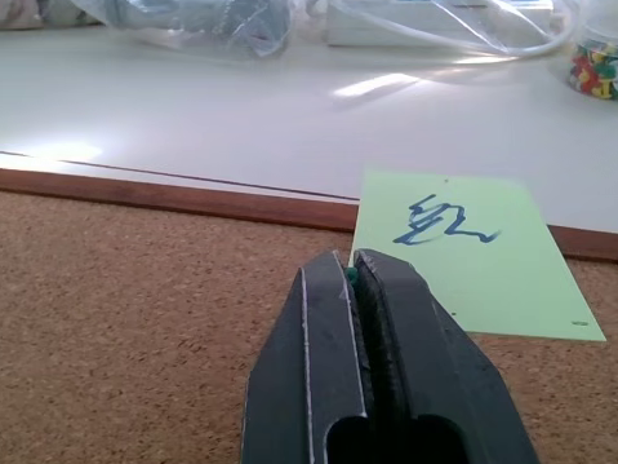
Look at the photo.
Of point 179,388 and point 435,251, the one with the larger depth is point 435,251.
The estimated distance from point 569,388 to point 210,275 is 12.6 cm.
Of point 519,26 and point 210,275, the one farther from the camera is point 519,26.
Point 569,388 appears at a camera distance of 15.2 cm.
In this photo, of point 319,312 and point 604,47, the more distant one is point 604,47.
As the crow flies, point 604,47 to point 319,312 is 34.1 cm.
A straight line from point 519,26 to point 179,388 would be 36.7 cm long.
